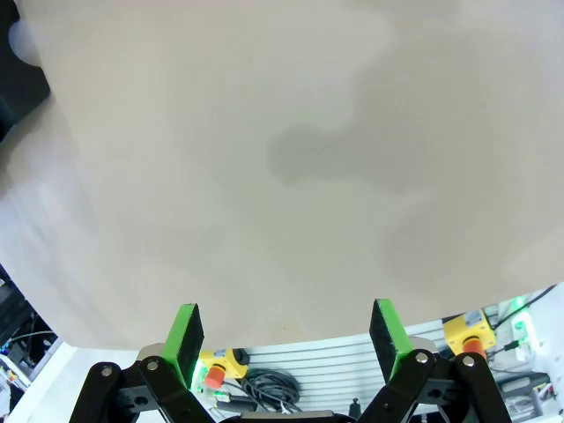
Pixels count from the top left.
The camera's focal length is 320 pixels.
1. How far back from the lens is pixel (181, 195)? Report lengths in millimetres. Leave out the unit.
305
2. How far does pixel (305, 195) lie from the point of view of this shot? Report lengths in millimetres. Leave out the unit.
277
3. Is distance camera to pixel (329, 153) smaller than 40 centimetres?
Yep.
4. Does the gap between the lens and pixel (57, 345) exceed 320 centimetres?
Nope.
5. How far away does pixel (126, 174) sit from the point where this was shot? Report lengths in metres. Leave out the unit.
0.307
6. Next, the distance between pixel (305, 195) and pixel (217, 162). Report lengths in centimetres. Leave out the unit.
8.3
